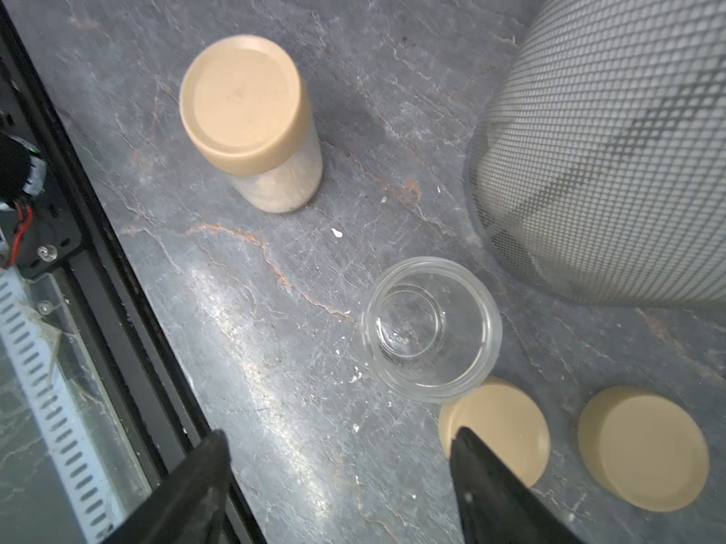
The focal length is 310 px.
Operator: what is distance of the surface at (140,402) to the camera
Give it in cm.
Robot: 26.9 cm
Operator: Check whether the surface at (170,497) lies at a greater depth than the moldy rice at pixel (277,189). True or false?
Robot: false
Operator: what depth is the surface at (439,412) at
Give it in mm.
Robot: 275 mm
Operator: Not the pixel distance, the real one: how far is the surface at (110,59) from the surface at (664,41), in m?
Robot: 0.454 m
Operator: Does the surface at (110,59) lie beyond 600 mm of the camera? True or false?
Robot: false
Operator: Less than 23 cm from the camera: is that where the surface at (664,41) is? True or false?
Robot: true
